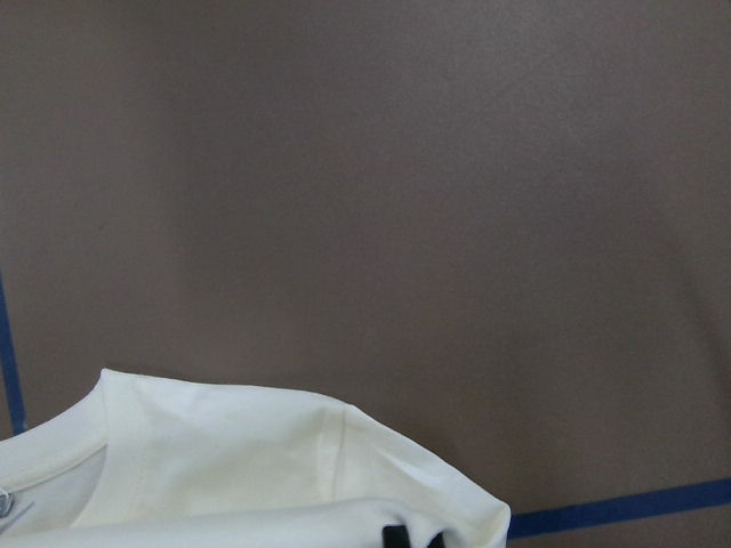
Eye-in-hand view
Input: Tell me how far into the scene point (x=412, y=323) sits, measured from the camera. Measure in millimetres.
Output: ~247 mm.
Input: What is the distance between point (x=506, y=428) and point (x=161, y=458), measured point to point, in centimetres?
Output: ~17.0 cm.
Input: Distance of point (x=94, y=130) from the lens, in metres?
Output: ~0.293 m.
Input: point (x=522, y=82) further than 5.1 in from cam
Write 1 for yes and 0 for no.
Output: 1
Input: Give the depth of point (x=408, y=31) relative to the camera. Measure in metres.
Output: ~0.258 m.
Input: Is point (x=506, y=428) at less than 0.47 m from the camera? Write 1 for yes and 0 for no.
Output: 1
